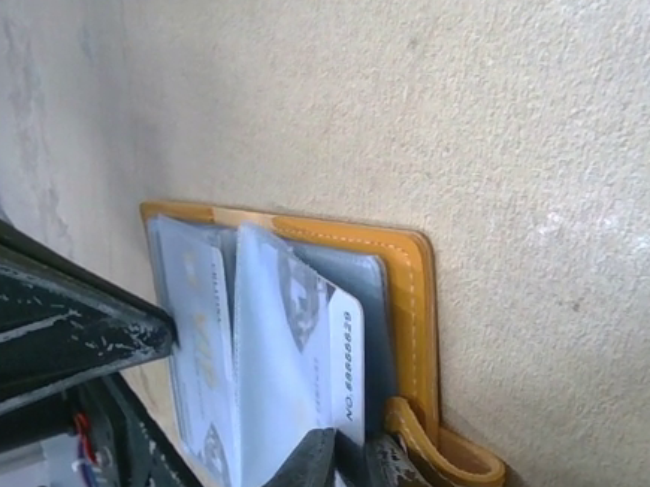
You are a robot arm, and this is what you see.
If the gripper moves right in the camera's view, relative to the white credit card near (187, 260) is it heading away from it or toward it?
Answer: away from it
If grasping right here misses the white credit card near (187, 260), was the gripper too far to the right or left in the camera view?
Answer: right
